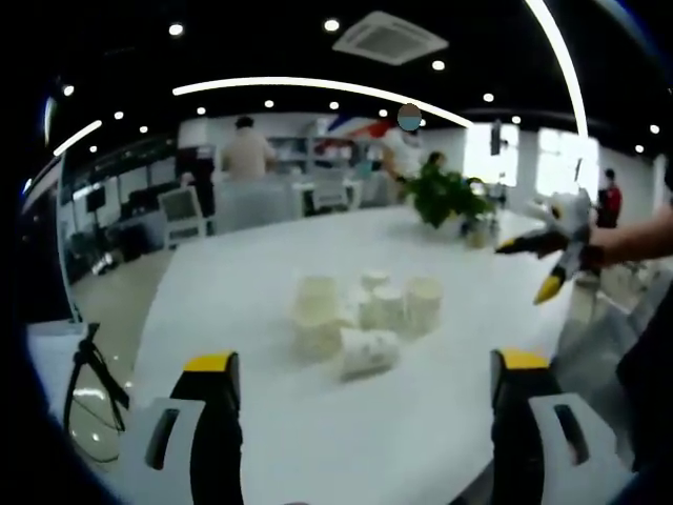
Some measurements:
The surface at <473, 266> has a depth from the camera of 657 millimetres.
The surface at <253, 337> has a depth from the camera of 370 millimetres.
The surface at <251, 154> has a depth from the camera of 1914 millimetres.
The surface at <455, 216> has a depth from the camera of 827 millimetres.
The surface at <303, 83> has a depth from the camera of 2711 millimetres.
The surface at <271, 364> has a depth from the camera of 315 millimetres.
